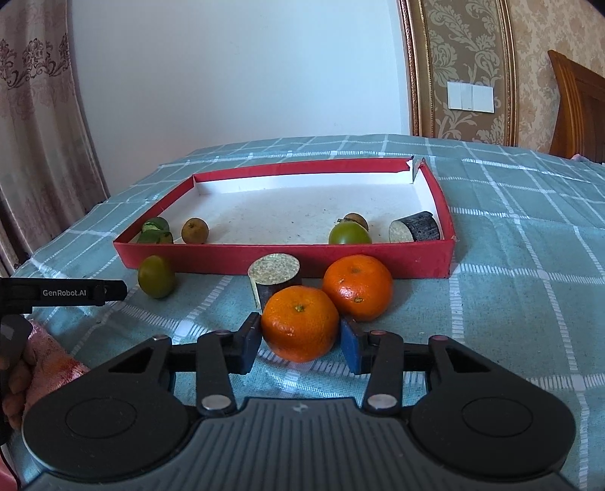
* **the eggplant chunk located at 273,273 depth (from camera):** 0.176 m
* **farther of the point at 310,223 and the green fruit located at 156,277:** The point at 310,223
* **the red tray located at 290,247 camera depth:** 0.196 m
